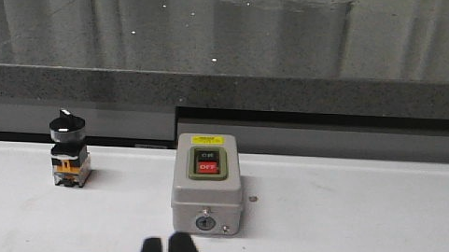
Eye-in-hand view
Compute the depth of the grey switch box in camera coordinates.
38.1 cm, roughly.
How wide is the grey switch box from the gripper's point of view?
roughly 5.6 cm
